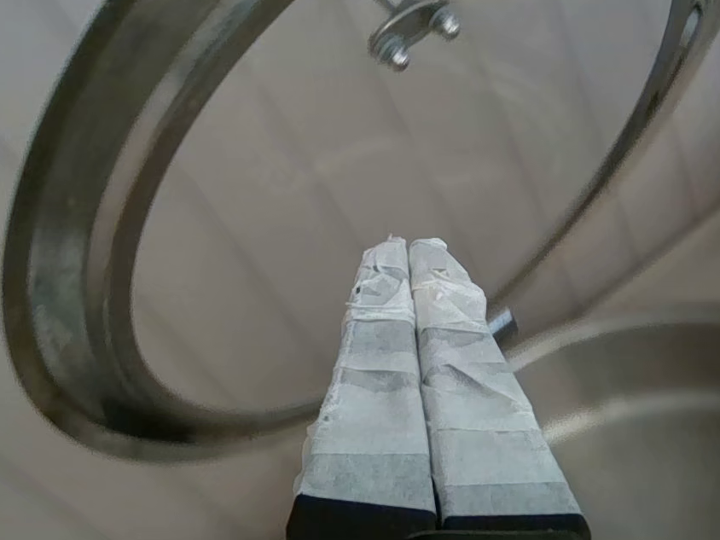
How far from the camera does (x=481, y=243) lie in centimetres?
43.9

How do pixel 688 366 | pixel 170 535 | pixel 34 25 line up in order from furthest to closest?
1. pixel 170 535
2. pixel 688 366
3. pixel 34 25

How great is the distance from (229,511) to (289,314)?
7.42 inches

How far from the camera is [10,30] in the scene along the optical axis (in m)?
0.289

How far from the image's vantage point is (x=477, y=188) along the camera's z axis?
41.8cm

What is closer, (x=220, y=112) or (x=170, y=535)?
(x=220, y=112)

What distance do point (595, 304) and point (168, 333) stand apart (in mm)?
363

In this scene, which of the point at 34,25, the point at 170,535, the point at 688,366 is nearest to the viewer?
the point at 34,25

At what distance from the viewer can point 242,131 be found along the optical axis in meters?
0.347

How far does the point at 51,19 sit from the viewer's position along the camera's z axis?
29.3cm

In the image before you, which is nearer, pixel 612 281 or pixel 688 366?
pixel 688 366

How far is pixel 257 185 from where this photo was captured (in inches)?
14.28

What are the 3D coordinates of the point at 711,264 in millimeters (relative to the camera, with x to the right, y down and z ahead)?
(304, -4, 476)

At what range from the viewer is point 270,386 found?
1.399 feet

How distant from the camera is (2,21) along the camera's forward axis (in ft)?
0.939

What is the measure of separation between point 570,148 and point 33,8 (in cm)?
36.2

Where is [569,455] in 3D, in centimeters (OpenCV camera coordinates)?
(14.9, 13.2, 38.8)

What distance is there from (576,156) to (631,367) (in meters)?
0.168

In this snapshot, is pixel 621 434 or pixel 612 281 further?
pixel 612 281

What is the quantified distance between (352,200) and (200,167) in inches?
4.12

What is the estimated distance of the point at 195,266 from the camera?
1.210 feet

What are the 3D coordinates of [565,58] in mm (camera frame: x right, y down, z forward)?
(148, -152, 404)

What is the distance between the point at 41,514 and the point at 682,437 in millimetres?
457
